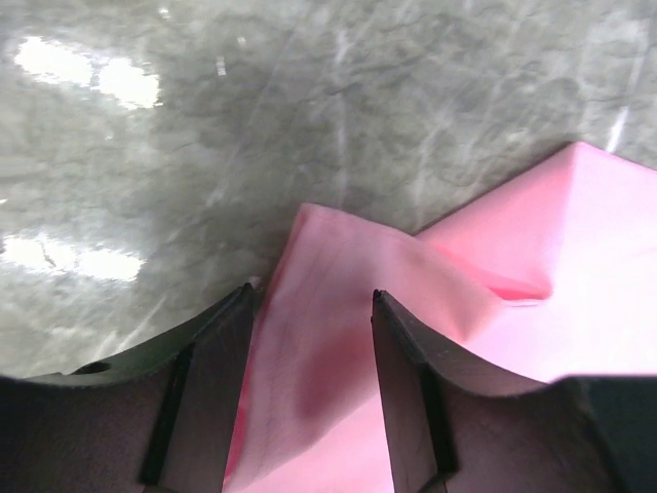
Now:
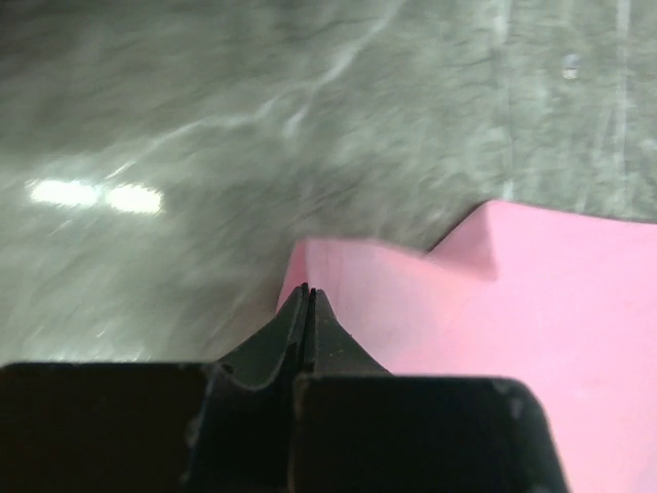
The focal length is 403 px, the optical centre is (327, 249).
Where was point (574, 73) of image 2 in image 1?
out of view
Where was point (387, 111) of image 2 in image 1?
out of view
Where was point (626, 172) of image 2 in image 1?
out of view
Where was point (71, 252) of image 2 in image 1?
out of view
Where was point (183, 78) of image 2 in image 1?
out of view
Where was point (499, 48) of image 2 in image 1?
out of view
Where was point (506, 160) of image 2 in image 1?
[632, 76]
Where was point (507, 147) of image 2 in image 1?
[641, 55]
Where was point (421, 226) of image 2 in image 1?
[490, 147]
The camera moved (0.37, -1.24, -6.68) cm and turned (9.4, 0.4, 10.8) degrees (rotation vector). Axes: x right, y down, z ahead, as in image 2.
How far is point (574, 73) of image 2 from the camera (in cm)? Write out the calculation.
In image 1: out of view, so can't triangulate
Depth by eye ≈ 25.7 cm
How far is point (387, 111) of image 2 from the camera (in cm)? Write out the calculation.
In image 1: out of view, so can't triangulate
Depth by eye ≈ 22.0 cm
